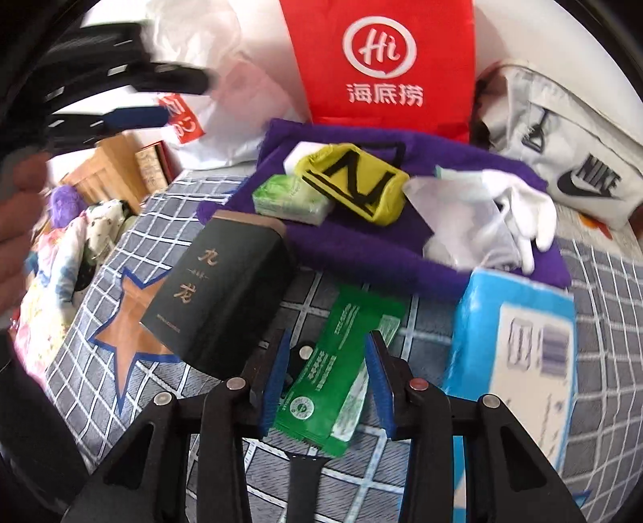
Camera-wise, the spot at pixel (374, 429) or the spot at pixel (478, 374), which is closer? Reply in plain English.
It's the spot at pixel (478, 374).
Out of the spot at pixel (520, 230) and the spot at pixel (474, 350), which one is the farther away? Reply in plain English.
That's the spot at pixel (520, 230).
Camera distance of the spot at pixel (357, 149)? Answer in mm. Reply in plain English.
242 millimetres, roughly.
